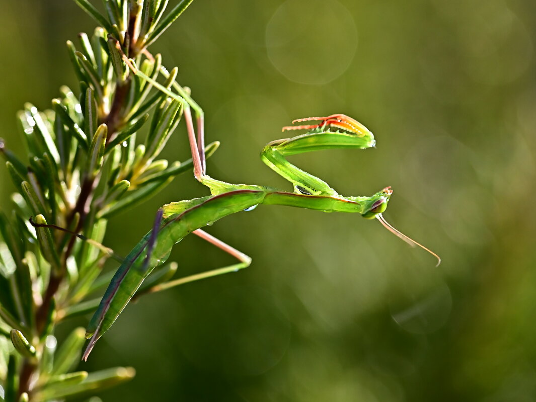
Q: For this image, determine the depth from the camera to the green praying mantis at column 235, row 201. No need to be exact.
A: approximately 12cm
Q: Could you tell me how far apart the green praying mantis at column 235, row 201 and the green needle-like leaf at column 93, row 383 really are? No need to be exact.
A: approximately 4cm
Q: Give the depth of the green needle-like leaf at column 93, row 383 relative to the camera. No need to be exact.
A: approximately 10cm
